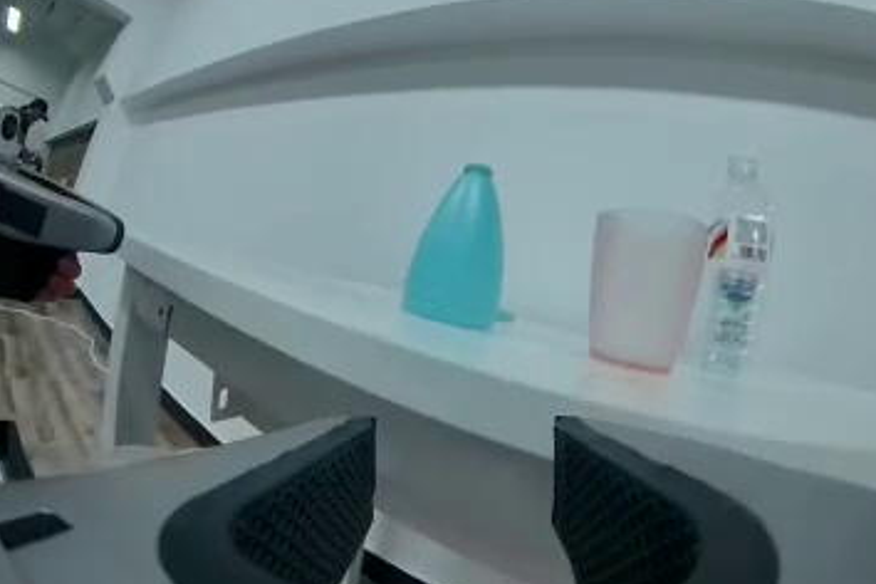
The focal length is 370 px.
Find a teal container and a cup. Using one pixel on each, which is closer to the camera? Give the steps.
Teal container: pixel (456, 270), depth ≈ 29.5 cm
Cup: pixel (649, 253), depth ≈ 22.2 cm
Depths: 22.2 < 29.5
Answer: cup
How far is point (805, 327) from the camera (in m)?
0.549
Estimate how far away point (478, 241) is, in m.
0.304
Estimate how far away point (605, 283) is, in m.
0.241
